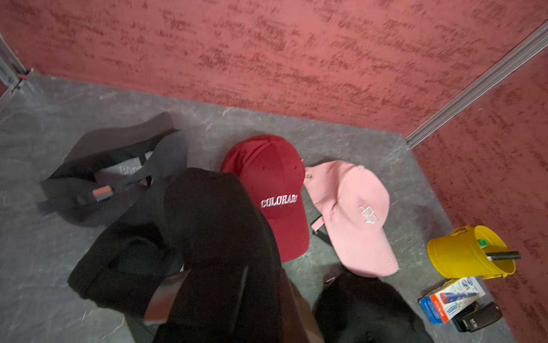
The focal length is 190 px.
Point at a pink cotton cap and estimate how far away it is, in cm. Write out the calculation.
Location: (349, 193)
Edge pixels: (312, 227), (387, 213)
Size in pixels = √((387 - 312)² + (227 - 213)²) = 76 px
Physical size ≈ 18.0 cm
Depth = focal length · physical size / size in pixels = 190 · 18.0 / 76 = 45.0 cm
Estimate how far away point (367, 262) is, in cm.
40.4
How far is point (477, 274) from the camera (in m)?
0.429
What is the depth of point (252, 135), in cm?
52.8
